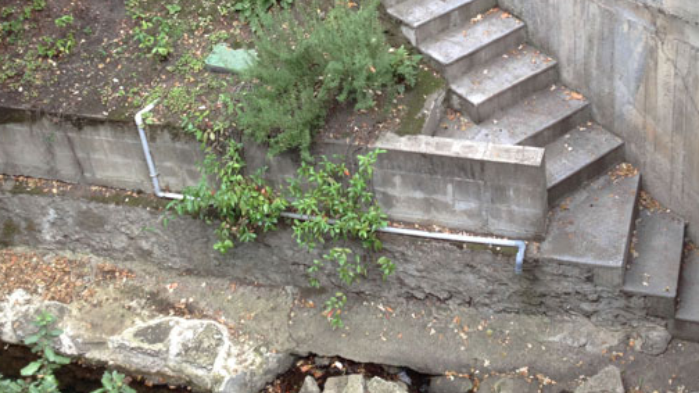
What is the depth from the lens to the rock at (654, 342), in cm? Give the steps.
Edge pixels: (637, 340), (671, 340)
Actual size across the line of sight: about 27.5 cm
Size in pixels = 671 - 637 = 34 px
Focal length: about 970 px
Distance from the camera = focal length * actual size / size in pixels = 970 * 27.5 / 34 = 784.6 cm
